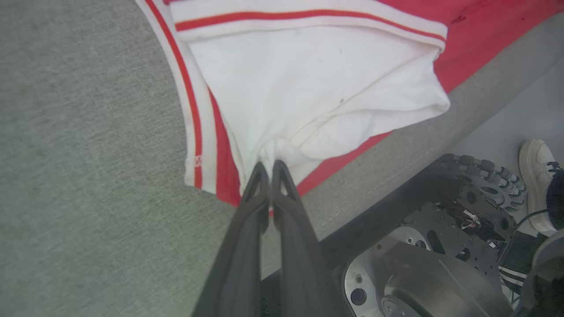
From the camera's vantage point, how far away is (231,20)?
0.358 feet

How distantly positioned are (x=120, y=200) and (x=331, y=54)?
13.8cm

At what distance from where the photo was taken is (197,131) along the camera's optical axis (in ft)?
0.378

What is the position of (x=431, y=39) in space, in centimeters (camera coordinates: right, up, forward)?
(9.2, 6.8, 13.1)

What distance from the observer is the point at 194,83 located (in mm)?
115

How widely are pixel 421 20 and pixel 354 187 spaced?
0.372 ft

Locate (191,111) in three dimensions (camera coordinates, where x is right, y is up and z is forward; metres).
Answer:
(-0.049, 0.021, 0.115)

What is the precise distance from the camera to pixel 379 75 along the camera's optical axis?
0.421ft

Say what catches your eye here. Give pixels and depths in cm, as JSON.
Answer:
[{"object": "white sleeve fabric", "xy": [317, 87], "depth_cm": 12.2}]

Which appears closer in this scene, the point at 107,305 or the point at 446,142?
the point at 107,305

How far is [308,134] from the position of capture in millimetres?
116

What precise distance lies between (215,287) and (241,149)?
6.8 centimetres

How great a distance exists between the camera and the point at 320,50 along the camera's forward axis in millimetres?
123

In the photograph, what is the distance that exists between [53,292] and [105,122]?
8.9 centimetres

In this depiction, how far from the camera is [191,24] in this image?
10.4 cm

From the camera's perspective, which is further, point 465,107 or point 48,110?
point 465,107

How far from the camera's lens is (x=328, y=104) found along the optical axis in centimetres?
12.2

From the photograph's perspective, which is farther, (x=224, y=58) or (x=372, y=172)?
(x=372, y=172)
